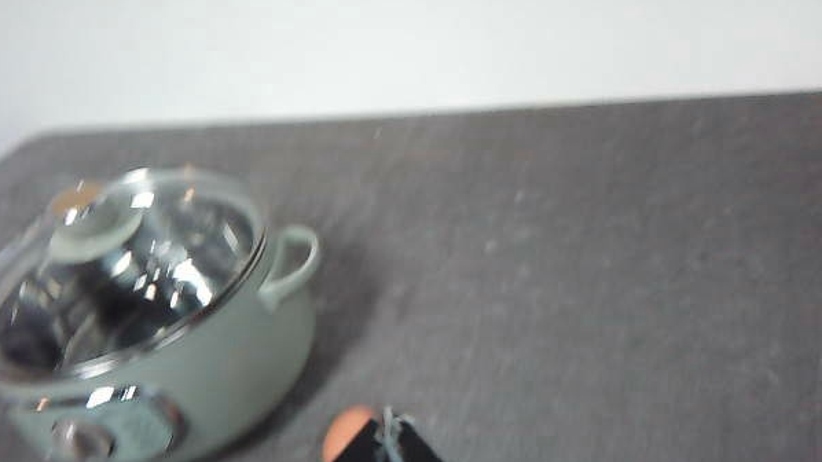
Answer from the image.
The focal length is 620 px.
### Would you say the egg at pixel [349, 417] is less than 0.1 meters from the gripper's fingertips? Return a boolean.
false

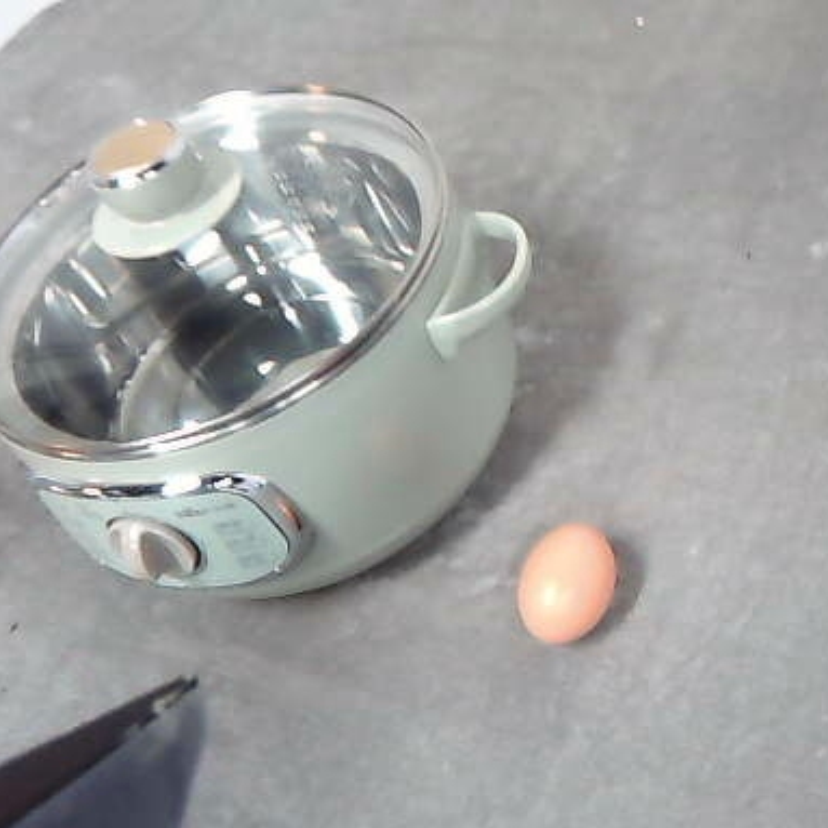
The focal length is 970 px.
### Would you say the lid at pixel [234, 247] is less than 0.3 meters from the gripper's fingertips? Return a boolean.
false

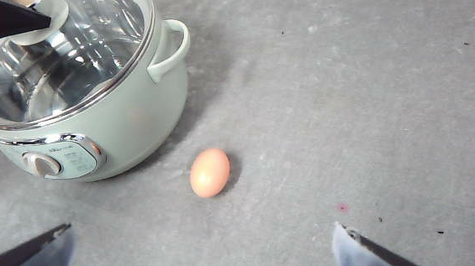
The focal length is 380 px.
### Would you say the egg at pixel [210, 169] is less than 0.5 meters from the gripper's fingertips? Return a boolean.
true

